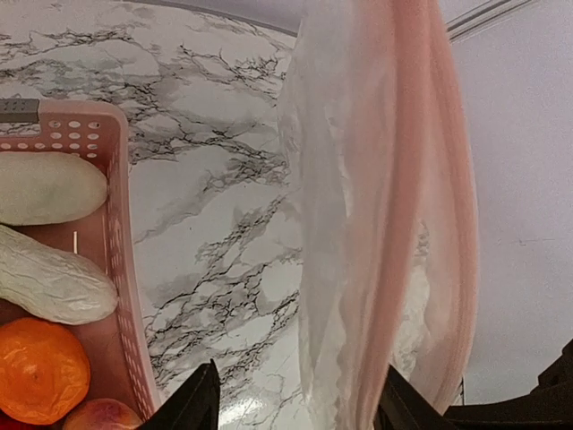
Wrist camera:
In image terms, is the basket at (88, 130) left of the end effector?
(A) Yes
(B) No
(A) Yes
how much further does the gripper need to advance to be level with the basket at (88, 130)
(A) 7.1 centimeters
(B) 12.3 centimeters
(B) 12.3 centimeters
